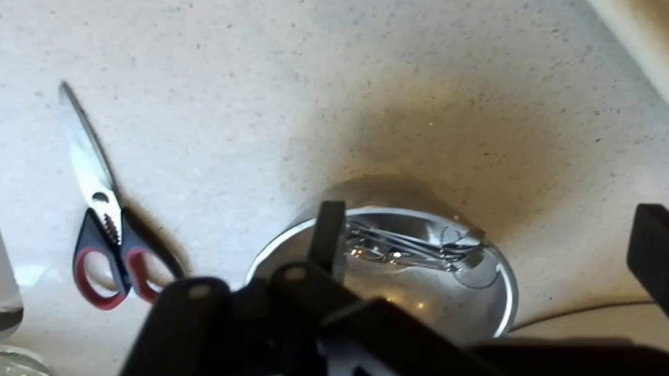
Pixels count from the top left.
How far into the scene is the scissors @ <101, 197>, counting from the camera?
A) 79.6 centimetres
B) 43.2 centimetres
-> B
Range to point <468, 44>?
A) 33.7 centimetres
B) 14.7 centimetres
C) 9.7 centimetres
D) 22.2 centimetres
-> A
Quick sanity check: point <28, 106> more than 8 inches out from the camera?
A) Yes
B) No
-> A
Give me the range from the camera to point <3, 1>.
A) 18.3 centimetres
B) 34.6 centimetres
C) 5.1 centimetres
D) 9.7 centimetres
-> B
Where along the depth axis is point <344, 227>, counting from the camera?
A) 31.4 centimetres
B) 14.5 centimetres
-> B
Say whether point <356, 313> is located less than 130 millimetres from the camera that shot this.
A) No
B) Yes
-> B
